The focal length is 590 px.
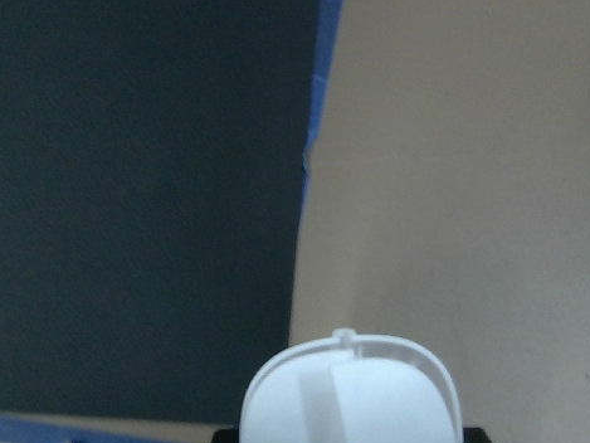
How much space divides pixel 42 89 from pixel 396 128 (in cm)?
11.3

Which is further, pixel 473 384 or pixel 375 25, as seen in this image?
pixel 473 384

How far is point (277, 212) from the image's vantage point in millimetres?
195

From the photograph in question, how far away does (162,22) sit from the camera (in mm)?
183

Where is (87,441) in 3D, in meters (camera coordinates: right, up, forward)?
(-0.073, -0.077, 0.203)

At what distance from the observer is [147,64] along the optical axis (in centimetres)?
18.5

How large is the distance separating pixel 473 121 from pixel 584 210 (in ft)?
0.168

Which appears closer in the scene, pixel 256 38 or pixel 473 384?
pixel 256 38

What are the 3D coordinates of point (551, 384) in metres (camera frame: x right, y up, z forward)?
(0.094, -0.060, 0.211)

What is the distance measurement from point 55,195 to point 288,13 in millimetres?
93

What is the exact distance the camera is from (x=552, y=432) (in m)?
0.214

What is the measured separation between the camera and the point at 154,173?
0.190 m

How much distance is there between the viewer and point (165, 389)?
20.1cm

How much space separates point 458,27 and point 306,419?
13.1cm

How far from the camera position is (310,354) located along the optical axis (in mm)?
147

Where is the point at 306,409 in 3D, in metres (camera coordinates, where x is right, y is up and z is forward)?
(0.003, -0.047, 0.143)

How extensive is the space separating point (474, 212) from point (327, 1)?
8.4 centimetres

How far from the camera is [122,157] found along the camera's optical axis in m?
0.189

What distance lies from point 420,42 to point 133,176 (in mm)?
102

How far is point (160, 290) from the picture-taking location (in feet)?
0.641
